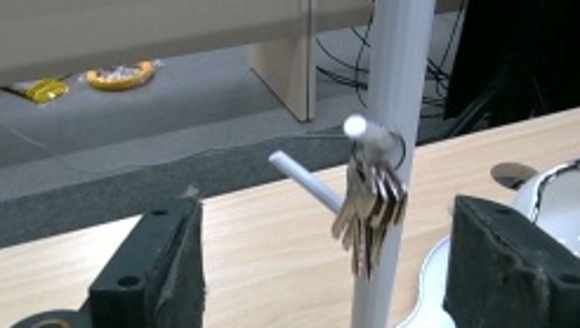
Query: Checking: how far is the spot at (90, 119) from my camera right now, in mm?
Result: 1851 mm
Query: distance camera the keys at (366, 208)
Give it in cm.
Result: 20.0 cm
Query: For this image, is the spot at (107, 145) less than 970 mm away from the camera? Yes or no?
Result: no
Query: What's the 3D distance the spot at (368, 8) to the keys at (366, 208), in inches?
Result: 64.5 in
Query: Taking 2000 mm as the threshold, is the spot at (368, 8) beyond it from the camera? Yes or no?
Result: no
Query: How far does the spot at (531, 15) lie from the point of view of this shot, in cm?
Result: 136.8 cm
